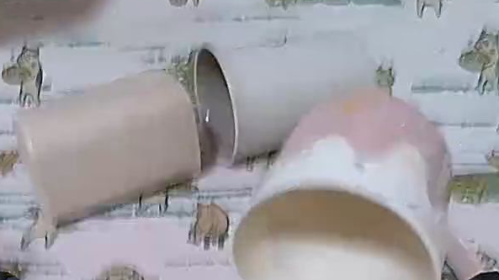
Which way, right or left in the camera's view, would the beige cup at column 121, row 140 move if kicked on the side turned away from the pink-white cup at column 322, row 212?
Right

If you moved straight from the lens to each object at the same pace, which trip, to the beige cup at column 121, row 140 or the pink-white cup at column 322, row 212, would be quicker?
The pink-white cup

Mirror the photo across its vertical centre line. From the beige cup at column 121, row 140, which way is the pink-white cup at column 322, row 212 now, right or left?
Left

